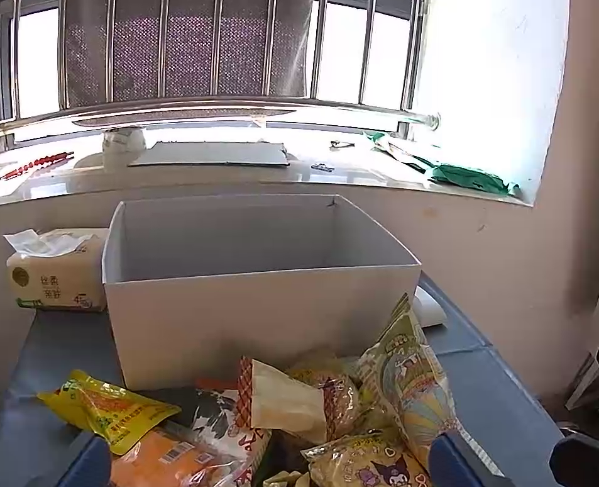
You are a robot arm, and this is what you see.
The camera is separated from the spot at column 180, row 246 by 488 mm.
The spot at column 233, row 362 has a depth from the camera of 348 mm.
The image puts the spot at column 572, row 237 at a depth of 783 mm.
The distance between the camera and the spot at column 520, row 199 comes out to 747 mm.
